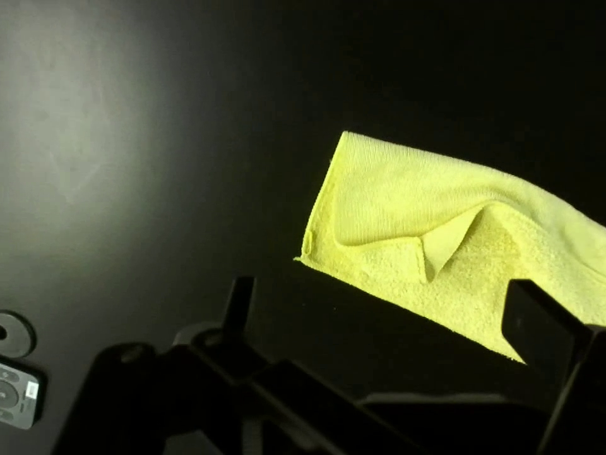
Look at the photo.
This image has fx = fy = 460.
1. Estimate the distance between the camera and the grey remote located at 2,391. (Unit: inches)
21 inches.
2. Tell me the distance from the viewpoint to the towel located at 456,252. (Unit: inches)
16 inches.
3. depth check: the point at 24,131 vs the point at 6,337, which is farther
The point at 6,337.
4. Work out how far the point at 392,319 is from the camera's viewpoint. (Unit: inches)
18 inches.
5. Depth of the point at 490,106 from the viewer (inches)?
15 inches.
